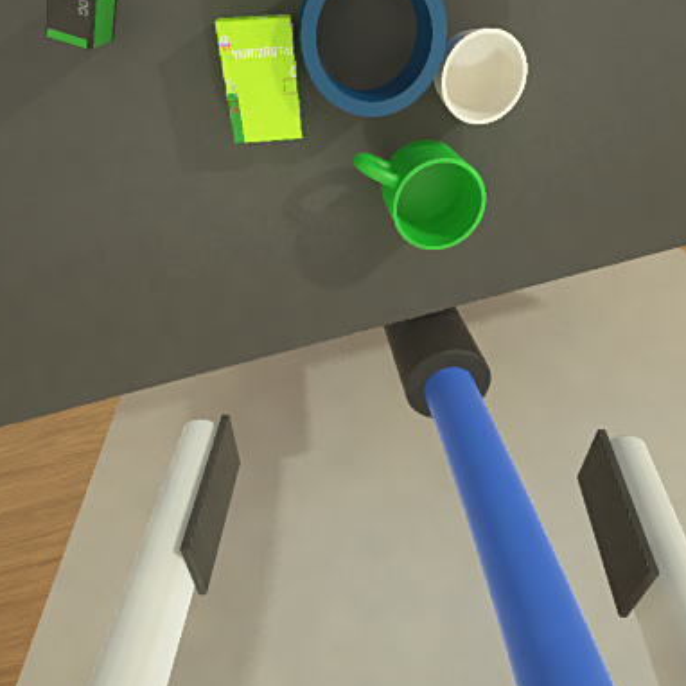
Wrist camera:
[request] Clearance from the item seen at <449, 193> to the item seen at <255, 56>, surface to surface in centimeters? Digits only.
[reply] 4
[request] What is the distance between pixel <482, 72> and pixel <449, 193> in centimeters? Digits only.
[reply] 9
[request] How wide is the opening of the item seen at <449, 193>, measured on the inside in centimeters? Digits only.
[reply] 6
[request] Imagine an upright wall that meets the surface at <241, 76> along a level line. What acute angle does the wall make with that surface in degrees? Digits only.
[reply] 90
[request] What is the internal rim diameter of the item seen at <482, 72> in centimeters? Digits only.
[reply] 6
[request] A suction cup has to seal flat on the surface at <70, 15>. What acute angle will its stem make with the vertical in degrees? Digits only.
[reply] 0
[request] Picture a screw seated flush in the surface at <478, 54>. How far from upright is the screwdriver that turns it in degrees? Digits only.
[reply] 0
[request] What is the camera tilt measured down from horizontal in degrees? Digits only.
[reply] 56
